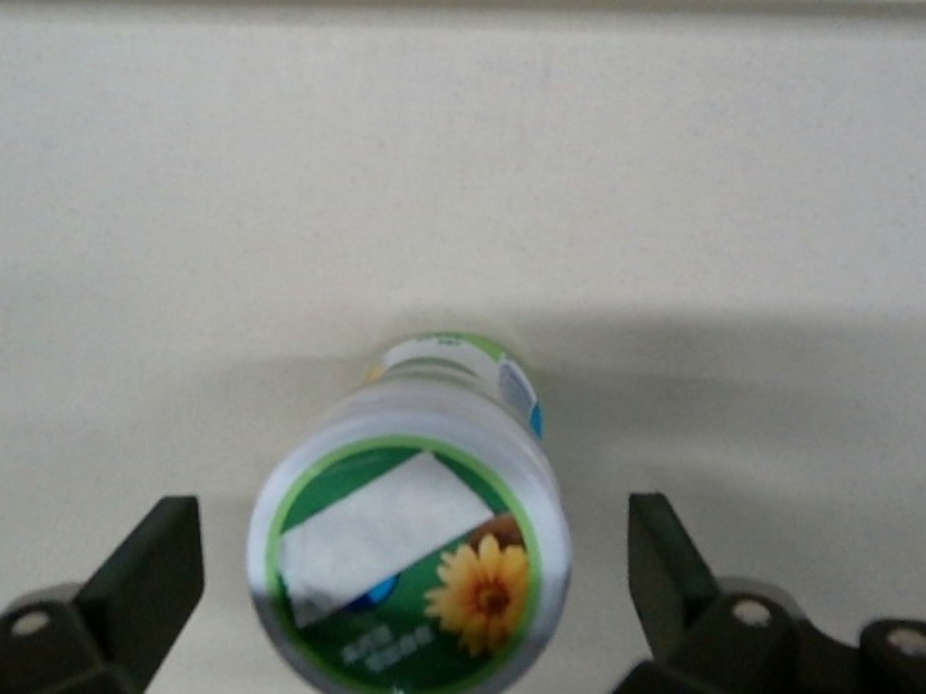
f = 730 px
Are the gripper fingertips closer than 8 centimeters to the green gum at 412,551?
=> yes
